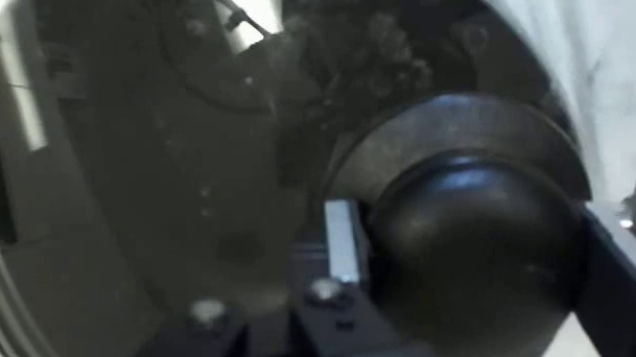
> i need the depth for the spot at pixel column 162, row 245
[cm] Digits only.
21.1
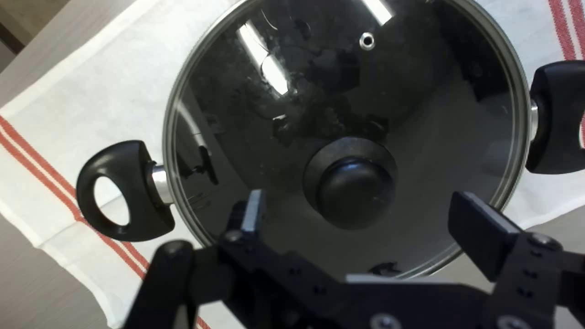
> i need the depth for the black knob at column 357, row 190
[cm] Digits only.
19.4
